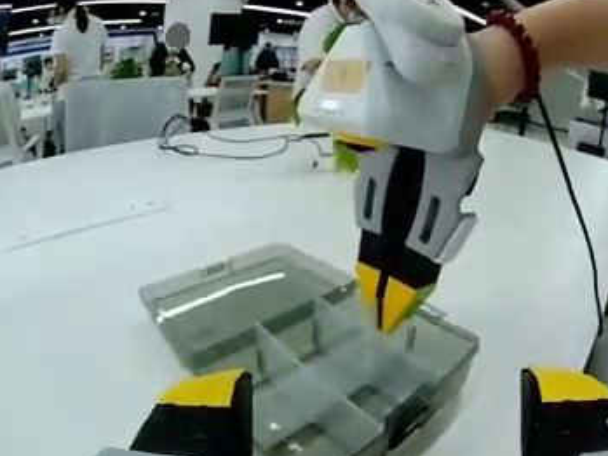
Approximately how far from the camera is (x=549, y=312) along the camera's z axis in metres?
0.315

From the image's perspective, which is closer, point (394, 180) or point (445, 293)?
point (394, 180)

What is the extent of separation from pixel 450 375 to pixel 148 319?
0.852 ft

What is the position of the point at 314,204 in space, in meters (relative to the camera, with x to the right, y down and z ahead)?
(0.017, -0.038, 0.594)

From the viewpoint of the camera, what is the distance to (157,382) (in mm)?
247

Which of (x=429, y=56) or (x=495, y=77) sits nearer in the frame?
(x=429, y=56)

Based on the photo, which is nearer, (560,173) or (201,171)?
(201,171)

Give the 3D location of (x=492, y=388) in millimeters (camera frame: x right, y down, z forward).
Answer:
(137, 127, 235)

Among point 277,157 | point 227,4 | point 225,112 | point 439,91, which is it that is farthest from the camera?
point 227,4

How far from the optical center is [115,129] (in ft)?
3.566

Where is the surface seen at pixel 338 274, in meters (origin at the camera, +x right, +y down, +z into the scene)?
(0.031, 0.042, 0.332)

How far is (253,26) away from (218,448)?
14.041 ft

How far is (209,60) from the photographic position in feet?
15.604

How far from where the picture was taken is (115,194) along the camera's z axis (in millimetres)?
613

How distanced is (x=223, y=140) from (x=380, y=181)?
92.1 cm

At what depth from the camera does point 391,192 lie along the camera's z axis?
21.2cm

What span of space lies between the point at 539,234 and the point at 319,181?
0.410 metres

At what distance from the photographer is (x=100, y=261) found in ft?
1.316

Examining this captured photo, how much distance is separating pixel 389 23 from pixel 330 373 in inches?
9.25

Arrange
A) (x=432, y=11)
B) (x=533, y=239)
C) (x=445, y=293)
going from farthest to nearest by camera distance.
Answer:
(x=533, y=239), (x=445, y=293), (x=432, y=11)

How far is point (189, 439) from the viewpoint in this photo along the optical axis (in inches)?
2.91

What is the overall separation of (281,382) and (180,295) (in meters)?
0.122

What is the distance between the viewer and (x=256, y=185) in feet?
2.222
